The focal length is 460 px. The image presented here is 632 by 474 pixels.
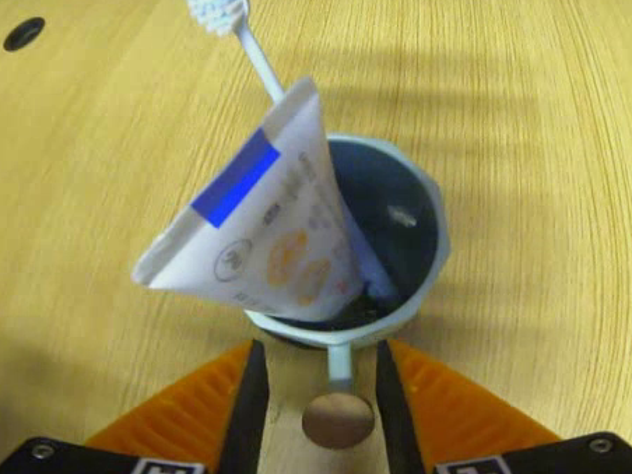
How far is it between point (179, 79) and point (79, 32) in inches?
5.91

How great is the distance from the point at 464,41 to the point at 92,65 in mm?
300

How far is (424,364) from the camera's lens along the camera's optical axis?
5.59 inches

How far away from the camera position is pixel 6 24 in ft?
1.192

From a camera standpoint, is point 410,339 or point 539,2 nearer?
point 410,339

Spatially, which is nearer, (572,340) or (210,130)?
(572,340)

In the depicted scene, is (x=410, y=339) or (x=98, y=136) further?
(x=98, y=136)

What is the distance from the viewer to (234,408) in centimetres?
11.7

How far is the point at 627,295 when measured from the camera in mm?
213

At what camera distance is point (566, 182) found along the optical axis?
0.782ft

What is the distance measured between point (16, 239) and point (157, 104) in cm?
15.5

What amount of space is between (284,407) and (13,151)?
296 mm

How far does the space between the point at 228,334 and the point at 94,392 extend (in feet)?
0.322

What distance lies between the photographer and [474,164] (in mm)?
250

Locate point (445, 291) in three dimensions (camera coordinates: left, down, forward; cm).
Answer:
(-6.8, 3.5, 23.2)

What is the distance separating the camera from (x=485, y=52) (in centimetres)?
27.2

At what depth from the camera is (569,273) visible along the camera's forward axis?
22.3 centimetres

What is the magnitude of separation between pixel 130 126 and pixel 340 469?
281 mm

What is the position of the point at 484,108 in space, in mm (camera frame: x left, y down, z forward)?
(-109, -89, 260)

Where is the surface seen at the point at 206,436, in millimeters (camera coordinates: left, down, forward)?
(27, 59, 102)

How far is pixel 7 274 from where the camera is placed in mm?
264

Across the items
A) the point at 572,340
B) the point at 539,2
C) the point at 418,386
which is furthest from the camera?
the point at 539,2

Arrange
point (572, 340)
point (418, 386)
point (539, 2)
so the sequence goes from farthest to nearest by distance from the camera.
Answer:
point (539, 2) → point (572, 340) → point (418, 386)
